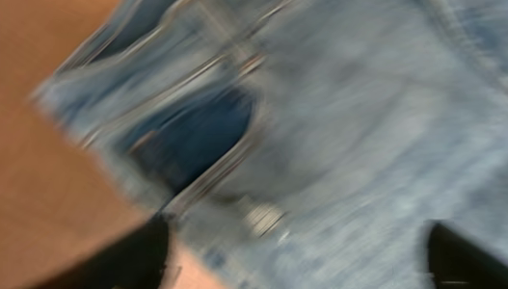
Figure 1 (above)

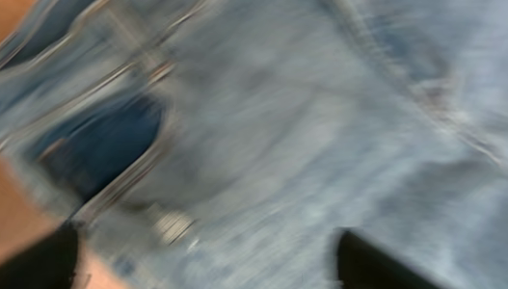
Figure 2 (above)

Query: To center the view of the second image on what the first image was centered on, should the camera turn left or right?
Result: left
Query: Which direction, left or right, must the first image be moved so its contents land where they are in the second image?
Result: left
